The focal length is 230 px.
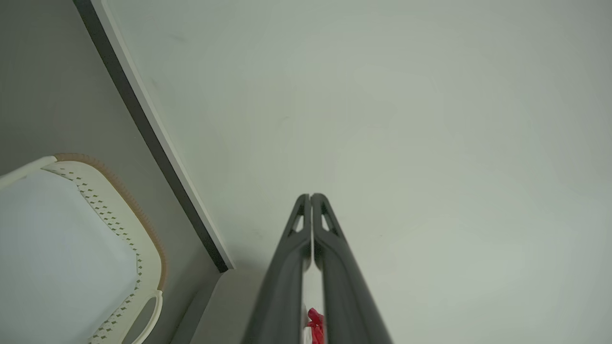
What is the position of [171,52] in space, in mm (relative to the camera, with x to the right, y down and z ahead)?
(-296, -285, 500)

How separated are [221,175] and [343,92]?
39.9 cm

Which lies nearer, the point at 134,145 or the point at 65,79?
the point at 65,79

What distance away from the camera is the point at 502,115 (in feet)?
1.691

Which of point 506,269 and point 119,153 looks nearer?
point 119,153

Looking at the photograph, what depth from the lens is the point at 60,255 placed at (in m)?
0.341

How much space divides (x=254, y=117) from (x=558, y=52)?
0.654 metres

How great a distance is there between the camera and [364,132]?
0.566 metres

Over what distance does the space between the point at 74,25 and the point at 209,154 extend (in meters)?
0.379

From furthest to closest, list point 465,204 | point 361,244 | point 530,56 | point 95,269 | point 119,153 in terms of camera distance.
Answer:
point 361,244 > point 465,204 > point 119,153 > point 530,56 > point 95,269

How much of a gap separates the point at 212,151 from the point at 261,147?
138 millimetres

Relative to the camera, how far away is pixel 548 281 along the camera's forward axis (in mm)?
775

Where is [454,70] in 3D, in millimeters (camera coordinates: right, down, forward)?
(309, -233, 479)

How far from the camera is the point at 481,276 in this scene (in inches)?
31.60

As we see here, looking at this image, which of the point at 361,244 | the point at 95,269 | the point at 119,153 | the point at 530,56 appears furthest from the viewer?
the point at 361,244

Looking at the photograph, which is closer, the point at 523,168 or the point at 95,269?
the point at 95,269

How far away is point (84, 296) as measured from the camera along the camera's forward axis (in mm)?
370

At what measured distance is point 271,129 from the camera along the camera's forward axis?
580mm

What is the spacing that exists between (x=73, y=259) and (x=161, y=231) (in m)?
0.287

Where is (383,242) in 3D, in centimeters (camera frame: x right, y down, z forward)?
(24.8, 19.6, 75.6)

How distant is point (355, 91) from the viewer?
20.39 inches

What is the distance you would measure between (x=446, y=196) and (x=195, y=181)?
718mm

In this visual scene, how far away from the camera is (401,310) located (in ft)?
3.128
